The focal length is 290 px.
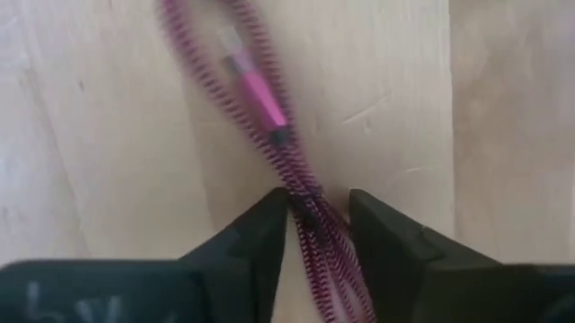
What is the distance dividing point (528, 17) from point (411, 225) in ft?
0.253

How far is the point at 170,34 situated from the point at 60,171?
0.056 metres

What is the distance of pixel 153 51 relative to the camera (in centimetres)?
8.6

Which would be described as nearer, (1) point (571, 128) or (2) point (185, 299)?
(2) point (185, 299)

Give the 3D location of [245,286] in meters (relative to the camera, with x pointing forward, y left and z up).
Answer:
(0.057, 0.008, -0.025)

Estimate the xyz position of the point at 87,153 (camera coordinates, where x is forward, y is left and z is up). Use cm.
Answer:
(9.1, 6.4, 0.2)

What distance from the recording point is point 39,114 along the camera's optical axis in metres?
0.088

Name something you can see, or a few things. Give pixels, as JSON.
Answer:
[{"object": "bunched strands", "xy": [310, 225]}, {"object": "dark red cable", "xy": [270, 117]}]

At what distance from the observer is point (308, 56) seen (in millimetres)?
88

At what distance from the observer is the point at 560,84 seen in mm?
95

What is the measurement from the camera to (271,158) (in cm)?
9.3

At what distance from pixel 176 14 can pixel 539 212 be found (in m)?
0.141

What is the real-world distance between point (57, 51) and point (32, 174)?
0.040 meters

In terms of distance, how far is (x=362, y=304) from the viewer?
0.350 ft

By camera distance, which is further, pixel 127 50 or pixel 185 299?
pixel 127 50

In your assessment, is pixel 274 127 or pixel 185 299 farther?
pixel 274 127

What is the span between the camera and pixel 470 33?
0.090 m

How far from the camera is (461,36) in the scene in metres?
0.091
